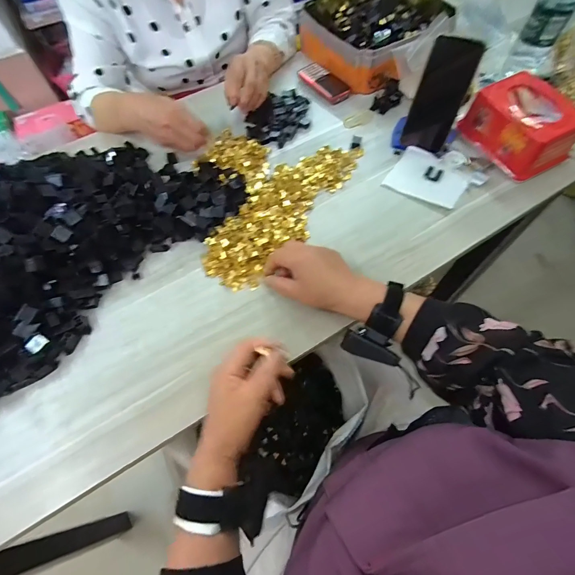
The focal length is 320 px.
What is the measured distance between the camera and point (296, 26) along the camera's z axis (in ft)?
2.365

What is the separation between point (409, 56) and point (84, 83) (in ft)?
2.053

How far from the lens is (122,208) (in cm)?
47.0

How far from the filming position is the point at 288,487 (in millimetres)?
540

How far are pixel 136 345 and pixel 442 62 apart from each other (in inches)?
23.71

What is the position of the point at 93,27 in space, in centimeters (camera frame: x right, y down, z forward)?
(-37.9, -51.0, 62.7)

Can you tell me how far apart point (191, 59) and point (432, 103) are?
532 millimetres

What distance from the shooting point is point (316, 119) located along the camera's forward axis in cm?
61.8

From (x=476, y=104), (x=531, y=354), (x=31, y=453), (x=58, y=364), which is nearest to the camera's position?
(x=531, y=354)

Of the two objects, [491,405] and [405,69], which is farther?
[405,69]

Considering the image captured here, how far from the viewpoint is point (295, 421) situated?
597mm

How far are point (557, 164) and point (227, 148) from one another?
58.8 centimetres

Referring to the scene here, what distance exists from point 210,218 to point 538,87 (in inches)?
21.77

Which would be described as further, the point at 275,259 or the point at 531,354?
the point at 275,259

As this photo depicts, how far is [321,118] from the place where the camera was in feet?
2.024

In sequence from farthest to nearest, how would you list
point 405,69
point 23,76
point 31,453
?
point 23,76
point 405,69
point 31,453

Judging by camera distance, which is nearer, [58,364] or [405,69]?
[58,364]

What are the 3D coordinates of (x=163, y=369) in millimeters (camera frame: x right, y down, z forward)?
(-162, 106, 416)

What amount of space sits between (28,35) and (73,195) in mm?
1709

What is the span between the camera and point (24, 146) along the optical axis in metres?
1.358

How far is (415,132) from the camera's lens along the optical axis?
56.0 centimetres

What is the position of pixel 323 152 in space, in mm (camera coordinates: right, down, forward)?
(64, -242, 572)

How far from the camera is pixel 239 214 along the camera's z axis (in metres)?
0.504
